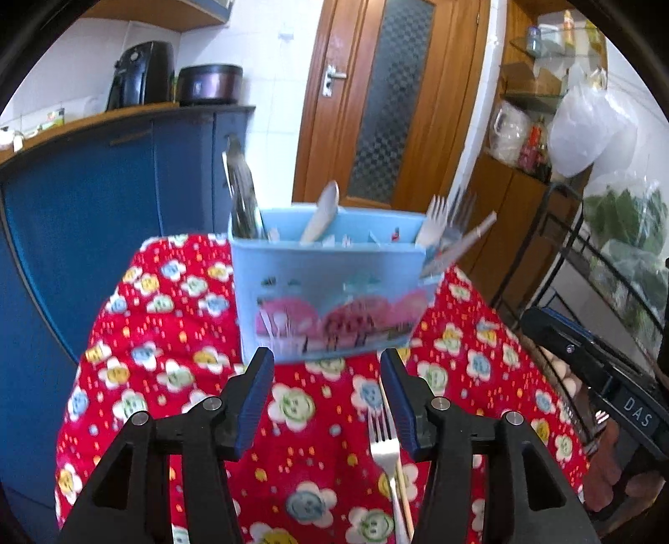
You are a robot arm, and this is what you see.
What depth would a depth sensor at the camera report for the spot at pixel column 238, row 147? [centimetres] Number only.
17.1
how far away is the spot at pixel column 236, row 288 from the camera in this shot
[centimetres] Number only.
18.4
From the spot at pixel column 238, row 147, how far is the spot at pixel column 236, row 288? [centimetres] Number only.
11.0
